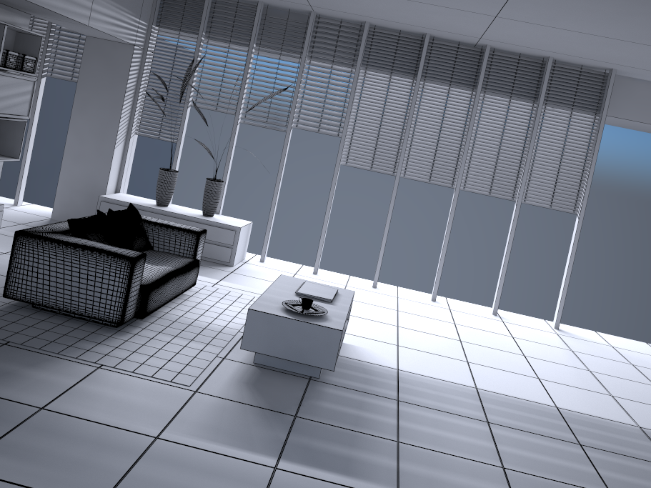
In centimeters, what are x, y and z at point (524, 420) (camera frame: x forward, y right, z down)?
(446, 136, 120)

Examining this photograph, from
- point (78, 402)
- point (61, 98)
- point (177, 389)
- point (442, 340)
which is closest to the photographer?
point (78, 402)

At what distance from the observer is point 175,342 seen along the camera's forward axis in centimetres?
454

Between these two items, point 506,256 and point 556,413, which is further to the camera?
point 506,256

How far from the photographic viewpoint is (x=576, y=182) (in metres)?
7.23

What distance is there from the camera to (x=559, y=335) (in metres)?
7.12

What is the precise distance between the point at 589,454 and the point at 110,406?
2.91m

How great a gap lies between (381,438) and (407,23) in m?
4.72

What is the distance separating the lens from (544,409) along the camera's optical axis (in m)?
4.74

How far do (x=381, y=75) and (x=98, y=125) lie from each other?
3394 mm

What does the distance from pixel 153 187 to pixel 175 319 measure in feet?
49.4

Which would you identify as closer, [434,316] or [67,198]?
[434,316]

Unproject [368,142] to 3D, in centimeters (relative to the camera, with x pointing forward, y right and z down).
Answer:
(744, 51, -121)

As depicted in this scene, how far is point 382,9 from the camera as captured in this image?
6.35 metres

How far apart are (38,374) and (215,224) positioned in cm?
356

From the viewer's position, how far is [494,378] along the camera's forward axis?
5201 millimetres

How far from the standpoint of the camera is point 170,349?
4386 millimetres

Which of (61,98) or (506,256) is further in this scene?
(61,98)

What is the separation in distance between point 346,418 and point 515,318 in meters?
4.17

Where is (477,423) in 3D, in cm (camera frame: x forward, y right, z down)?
(424, 99, 115)

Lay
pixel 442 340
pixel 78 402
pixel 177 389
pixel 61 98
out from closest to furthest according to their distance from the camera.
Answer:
pixel 78 402 < pixel 177 389 < pixel 442 340 < pixel 61 98

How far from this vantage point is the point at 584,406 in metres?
4.97

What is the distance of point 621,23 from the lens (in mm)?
5034
